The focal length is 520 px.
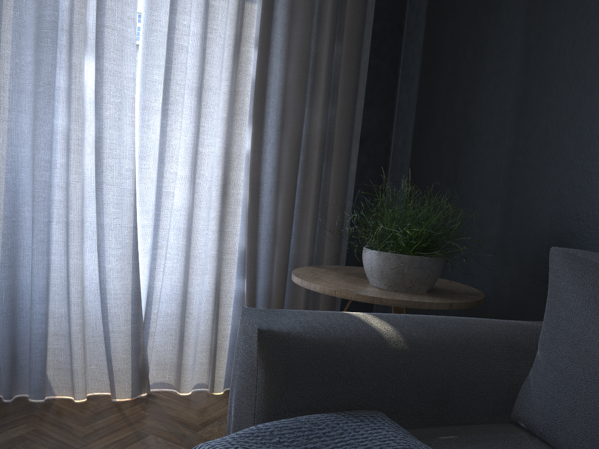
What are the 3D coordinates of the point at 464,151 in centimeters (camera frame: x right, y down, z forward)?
(61, -30, 192)

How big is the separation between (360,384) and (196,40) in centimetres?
155

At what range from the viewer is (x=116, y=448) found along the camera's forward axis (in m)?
1.64

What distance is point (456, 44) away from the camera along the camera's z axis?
2.03m

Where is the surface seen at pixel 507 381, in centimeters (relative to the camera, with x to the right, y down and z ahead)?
(44, 32, 111)

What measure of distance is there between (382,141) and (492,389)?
1582 mm

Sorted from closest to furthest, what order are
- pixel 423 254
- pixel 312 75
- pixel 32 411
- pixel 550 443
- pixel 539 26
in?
pixel 550 443
pixel 423 254
pixel 539 26
pixel 32 411
pixel 312 75

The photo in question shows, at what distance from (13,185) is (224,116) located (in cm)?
82

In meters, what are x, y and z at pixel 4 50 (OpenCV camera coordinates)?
(-1.02, -0.63, 1.80)

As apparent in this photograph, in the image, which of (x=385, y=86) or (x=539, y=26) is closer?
(x=539, y=26)

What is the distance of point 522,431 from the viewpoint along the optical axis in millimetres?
1047

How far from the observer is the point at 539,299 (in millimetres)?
1513

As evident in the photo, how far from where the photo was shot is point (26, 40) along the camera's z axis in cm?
186

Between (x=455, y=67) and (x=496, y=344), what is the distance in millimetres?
1259

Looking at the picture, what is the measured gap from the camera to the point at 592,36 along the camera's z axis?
4.58 ft

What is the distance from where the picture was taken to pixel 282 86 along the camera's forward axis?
7.05 ft

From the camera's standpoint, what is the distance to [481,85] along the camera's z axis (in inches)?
73.0

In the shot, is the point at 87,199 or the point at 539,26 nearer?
the point at 539,26

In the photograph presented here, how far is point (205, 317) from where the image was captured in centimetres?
215

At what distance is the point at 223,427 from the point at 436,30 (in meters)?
1.80

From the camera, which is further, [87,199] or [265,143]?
[265,143]

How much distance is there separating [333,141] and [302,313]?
48.7 inches

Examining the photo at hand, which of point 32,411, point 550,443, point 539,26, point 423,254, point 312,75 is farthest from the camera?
point 312,75
